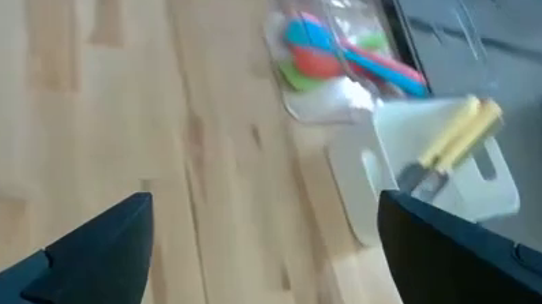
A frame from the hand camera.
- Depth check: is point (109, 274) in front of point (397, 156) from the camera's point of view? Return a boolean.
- true
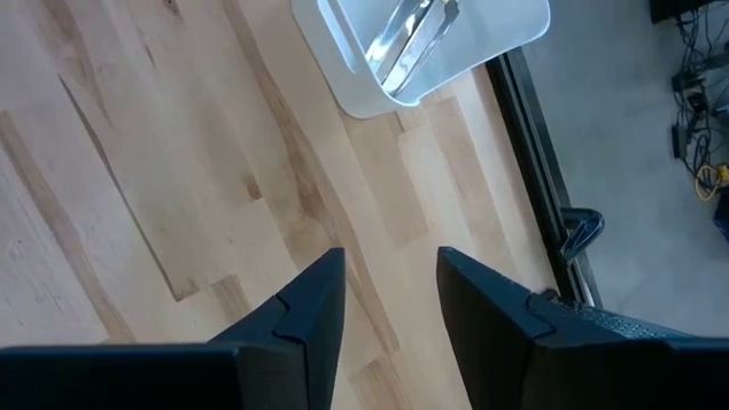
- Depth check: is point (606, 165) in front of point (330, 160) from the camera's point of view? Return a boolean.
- false
